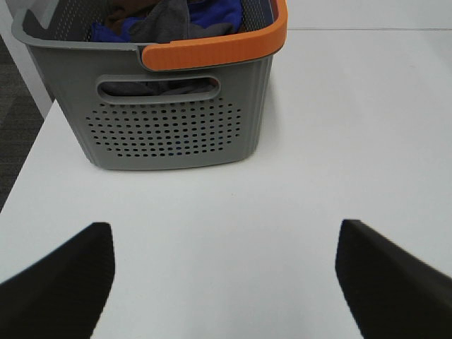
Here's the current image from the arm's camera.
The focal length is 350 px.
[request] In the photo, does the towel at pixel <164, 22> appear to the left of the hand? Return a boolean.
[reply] true
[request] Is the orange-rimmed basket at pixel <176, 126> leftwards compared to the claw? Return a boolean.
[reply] true
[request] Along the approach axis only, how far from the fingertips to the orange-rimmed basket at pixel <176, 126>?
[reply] about 27.7 cm
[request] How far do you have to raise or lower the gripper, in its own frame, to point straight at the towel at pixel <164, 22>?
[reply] up 7.0 cm
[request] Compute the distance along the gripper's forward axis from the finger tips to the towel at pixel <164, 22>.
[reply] about 38.0 cm
